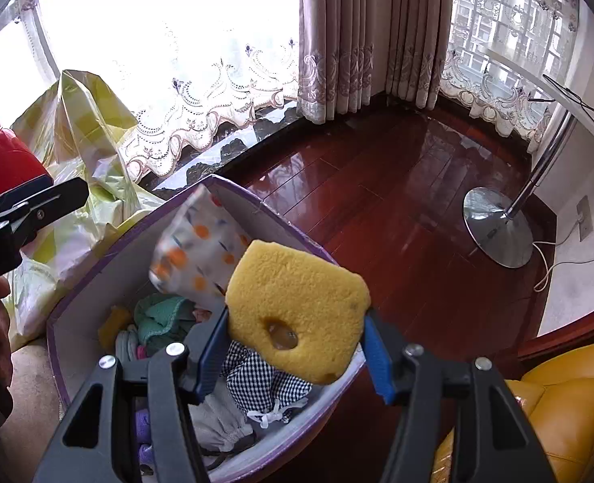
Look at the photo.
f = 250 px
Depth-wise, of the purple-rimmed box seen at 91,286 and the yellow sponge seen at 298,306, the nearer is the yellow sponge.
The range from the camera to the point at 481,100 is 39.6 inches.
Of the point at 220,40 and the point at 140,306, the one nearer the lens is the point at 140,306.
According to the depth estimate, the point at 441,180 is 40.1 inches from the camera.
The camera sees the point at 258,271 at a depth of 4.3 inches.
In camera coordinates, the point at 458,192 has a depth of 38.2 inches.
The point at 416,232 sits 34.2 inches from the camera.
